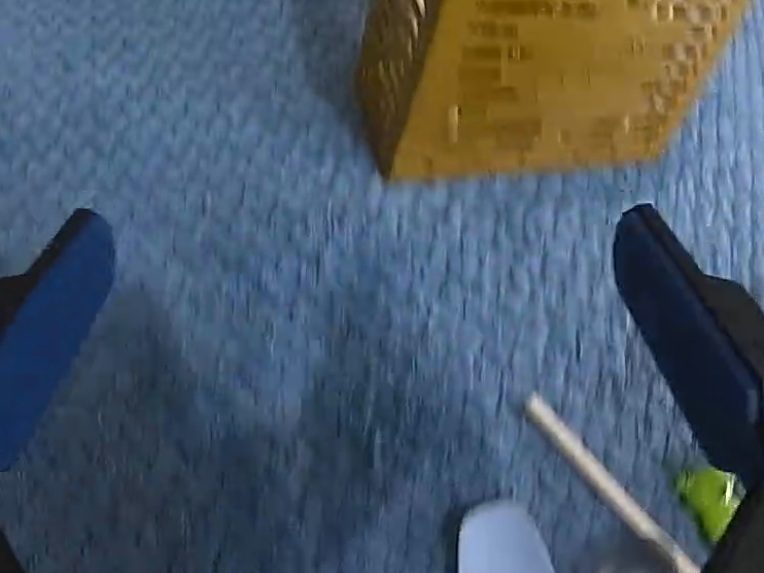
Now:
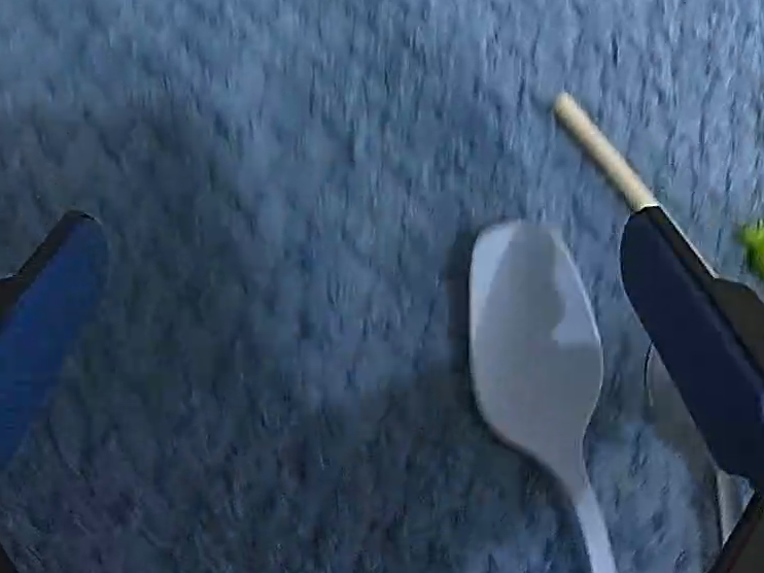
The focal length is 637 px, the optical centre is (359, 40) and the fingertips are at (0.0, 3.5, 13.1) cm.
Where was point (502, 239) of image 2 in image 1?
[483, 513]
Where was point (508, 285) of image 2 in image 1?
[487, 543]
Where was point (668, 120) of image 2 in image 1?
[619, 399]
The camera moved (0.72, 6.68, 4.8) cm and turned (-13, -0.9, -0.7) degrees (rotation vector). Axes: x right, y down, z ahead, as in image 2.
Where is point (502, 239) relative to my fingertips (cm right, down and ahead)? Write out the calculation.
In image 1: (483, 513)
Lens distortion: too large to triangulate
Depth by eye ≈ 14.1 cm
Right of the camera ≈ 3.4 cm
Down from the camera ≈ 4.6 cm
Offset = (right, down, depth) - fingertips = (3.4, 4.6, 14.1) - (0.0, 3.5, 13.1) = (3.4, 1.1, 1.0) cm
Between the fingers? maybe
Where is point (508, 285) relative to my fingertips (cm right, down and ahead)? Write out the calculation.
In image 1: (487, 543)
Lens distortion: too large to triangulate
Depth by eye ≈ 13.6 cm
Right of the camera ≈ 3.4 cm
Down from the camera ≈ 5.6 cm
Offset = (right, down, depth) - fingertips = (3.4, 5.6, 13.6) - (0.0, 3.5, 13.1) = (3.4, 2.1, 0.5) cm
Between the fingers? no
